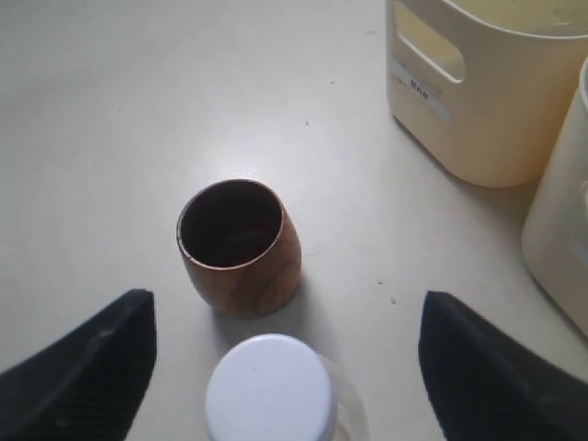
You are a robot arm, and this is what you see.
Query: Judging by the image, how wide do you think the wooden cup is, in metres? Leave out the unit.
Result: 0.070
Query: Check which of the wooden cup and the white cap is farther from the camera.
Result: wooden cup
